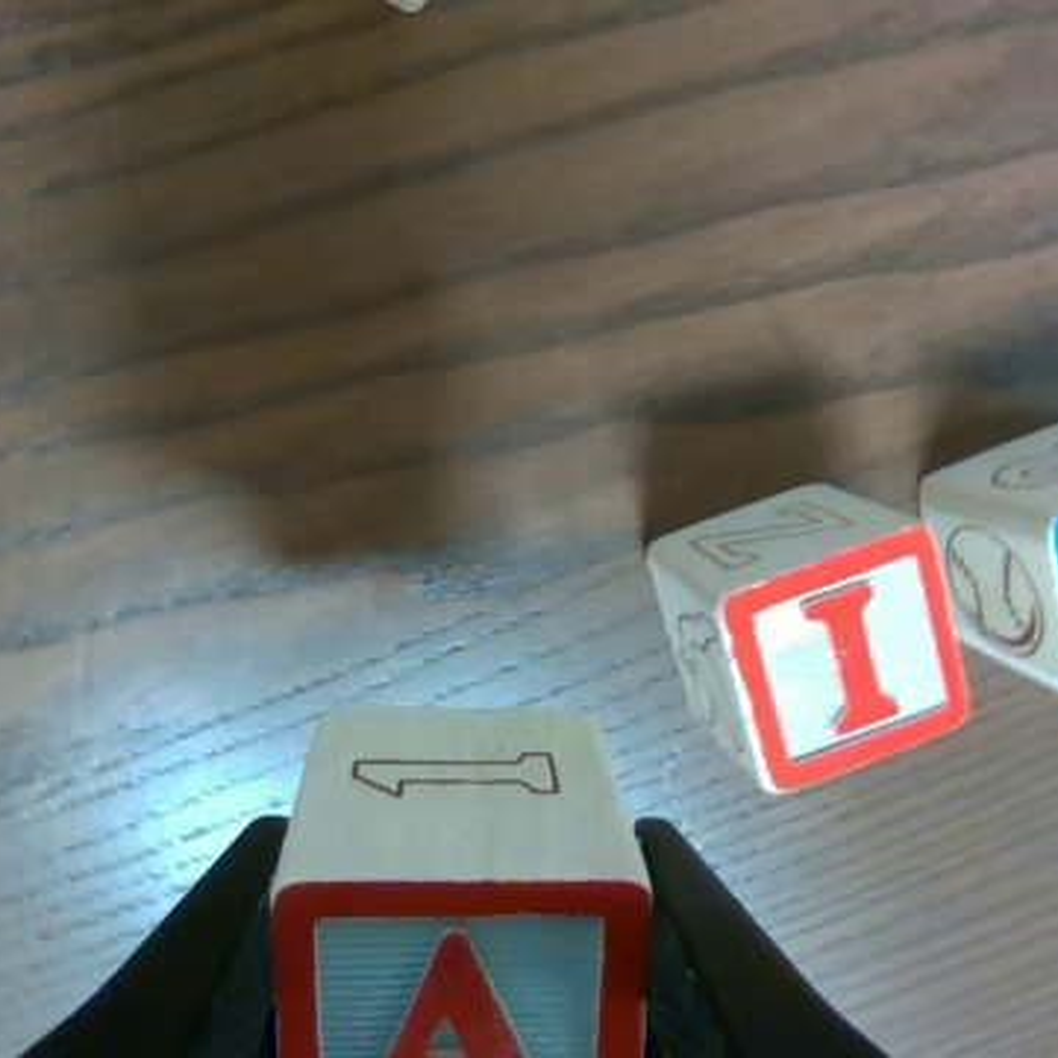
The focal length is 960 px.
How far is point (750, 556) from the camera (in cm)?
12.8
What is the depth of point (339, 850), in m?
0.08
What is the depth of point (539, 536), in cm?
14.5
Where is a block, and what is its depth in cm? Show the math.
Location: (462, 906)
Edge pixels: (274, 883), (648, 883)
Size in pixels = 648 − 274 = 374 px
Real size ≈ 2.9 cm
Depth = focal length × real size / size in pixels = 960 × 2.9 / 374 = 7.4 cm
